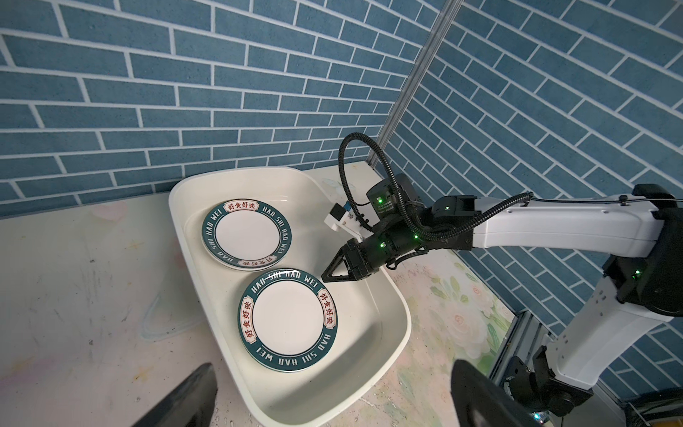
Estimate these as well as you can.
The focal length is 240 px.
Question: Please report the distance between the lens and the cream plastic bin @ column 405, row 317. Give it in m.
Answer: 0.450

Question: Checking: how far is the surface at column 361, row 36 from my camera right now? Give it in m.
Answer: 0.591

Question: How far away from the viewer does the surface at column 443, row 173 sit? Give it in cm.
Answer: 83.1

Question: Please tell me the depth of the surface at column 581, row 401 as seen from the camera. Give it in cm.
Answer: 41.3

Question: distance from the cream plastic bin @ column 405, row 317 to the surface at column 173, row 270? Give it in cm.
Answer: 43.9

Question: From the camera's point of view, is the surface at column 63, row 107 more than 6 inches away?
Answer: yep

